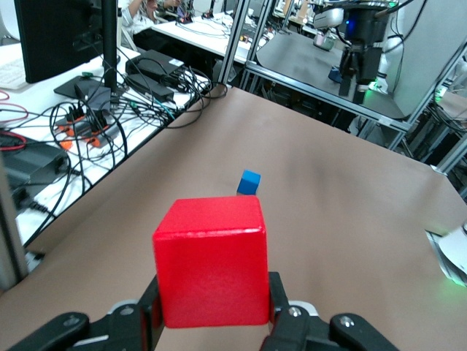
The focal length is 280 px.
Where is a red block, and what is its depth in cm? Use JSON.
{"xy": [209, 240], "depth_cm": 12.1}
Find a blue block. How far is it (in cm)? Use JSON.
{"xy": [249, 184], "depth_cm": 78.7}
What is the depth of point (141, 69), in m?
1.171
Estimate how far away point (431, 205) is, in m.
1.089
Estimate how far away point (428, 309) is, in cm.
66.5
